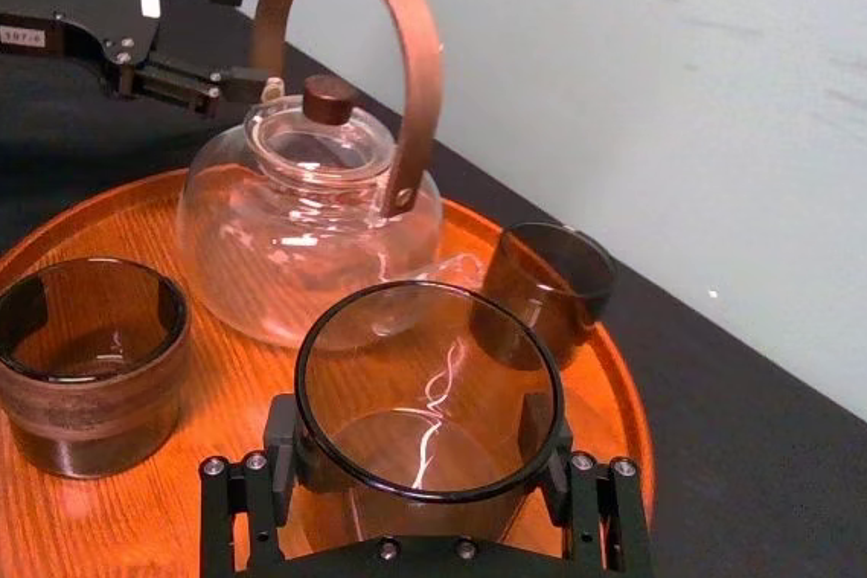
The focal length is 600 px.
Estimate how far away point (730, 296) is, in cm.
41.4
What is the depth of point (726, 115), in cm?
38.7
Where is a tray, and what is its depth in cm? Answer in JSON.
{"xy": [12, 525], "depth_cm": 21.2}
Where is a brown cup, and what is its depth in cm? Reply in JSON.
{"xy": [87, 334], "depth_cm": 26.3}
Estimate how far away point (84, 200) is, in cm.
35.2
